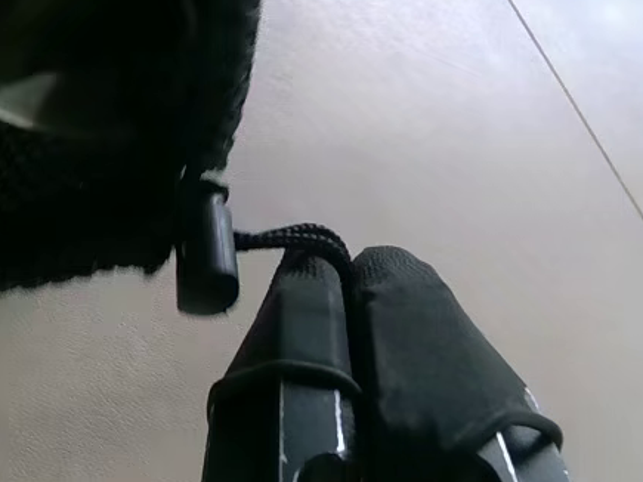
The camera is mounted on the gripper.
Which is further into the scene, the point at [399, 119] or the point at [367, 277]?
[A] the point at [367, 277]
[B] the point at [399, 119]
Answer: [B] the point at [399, 119]
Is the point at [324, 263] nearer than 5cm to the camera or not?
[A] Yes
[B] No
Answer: [B] No
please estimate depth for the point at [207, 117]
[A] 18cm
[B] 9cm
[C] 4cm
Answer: [B] 9cm
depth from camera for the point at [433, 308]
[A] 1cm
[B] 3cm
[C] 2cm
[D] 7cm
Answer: [D] 7cm
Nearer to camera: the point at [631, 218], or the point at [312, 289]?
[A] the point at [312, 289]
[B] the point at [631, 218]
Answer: [A] the point at [312, 289]
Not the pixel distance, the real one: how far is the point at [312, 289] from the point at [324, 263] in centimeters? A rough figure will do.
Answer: 1cm
